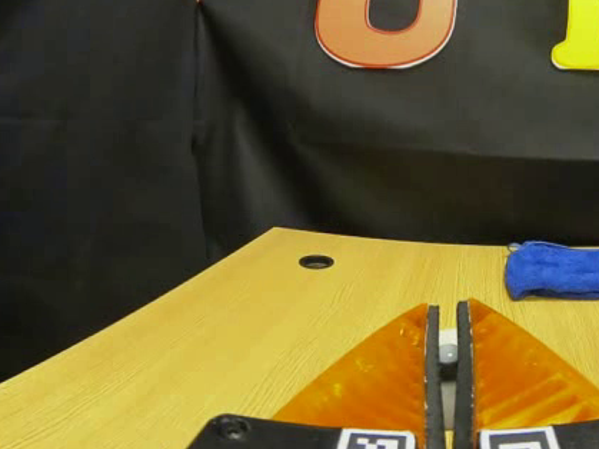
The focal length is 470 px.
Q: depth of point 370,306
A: 55.8 centimeters.
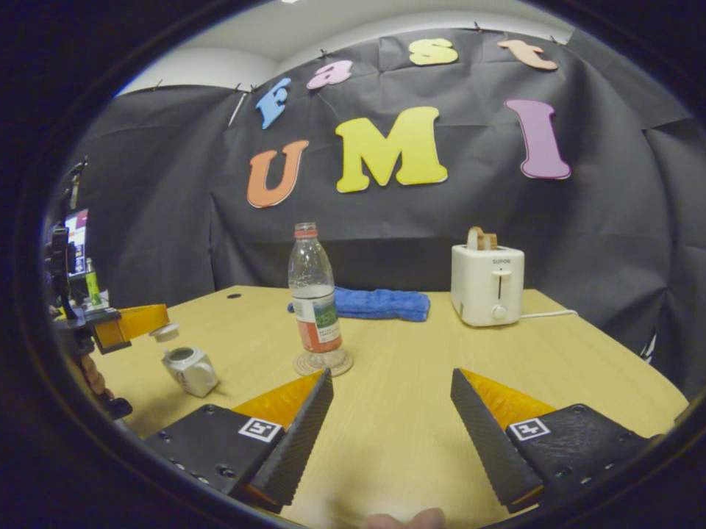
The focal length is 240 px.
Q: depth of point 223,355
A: 37.5 centimeters.
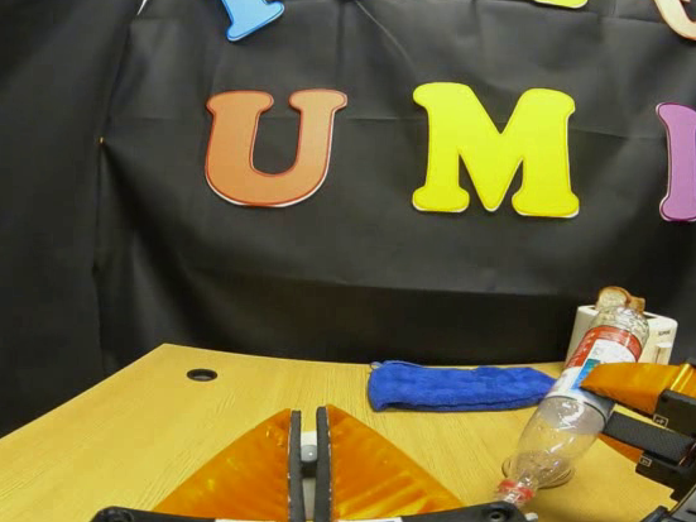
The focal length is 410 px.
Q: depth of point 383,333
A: 75.9 centimeters.
